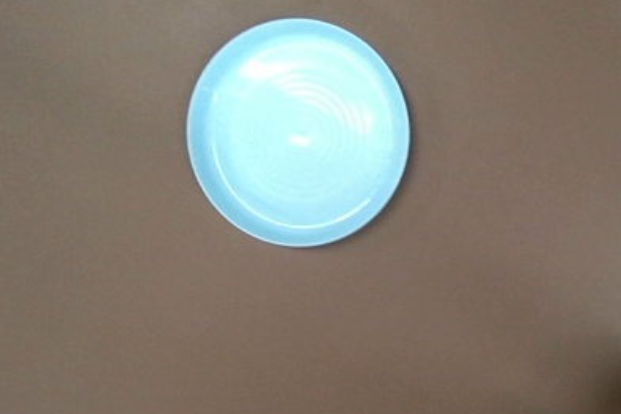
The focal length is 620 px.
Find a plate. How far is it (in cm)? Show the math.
Location: (298, 132)
Edge pixels: (298, 19), (298, 248)
Size in pixels = 248 − 19 = 229 px
True size ≈ 18.9 cm
Depth = focal length × true size ÷ size in pixels = 620 × 18.9 ÷ 229 = 51.2 cm
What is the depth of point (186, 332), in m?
0.555
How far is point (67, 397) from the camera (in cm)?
56.9
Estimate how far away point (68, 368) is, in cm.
56.5
